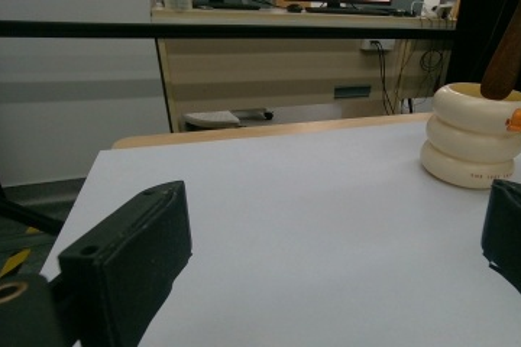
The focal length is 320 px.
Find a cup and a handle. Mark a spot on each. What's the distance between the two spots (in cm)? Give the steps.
Cup: at (478, 136), depth ~ 32.1 cm
Handle: at (510, 48), depth ~ 33.2 cm
Gap in the image plane ~ 10.4 cm
Depth gap = 33.2 - 32.1 = 1.1 cm
Distance = sqrt(gap in the image plane**2 + depth gap**2) = sqrt(10.4**2 + 1.1**2) = 10.5 cm
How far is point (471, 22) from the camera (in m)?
1.31
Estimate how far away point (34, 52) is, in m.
1.10
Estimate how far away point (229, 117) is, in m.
1.96
